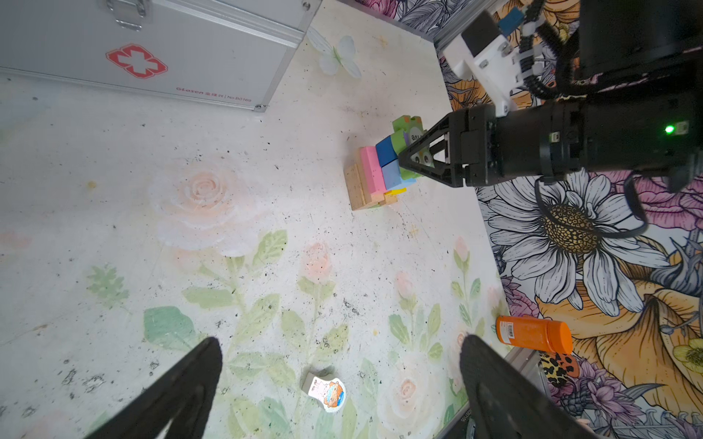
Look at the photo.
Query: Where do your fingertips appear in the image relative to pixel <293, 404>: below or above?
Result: above
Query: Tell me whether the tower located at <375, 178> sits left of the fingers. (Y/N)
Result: N
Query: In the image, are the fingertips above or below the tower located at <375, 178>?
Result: below
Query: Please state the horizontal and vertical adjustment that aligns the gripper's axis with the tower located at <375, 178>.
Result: 0.046 metres right, then 0.023 metres down
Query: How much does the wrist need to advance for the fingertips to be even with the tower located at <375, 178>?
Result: 0.250 metres
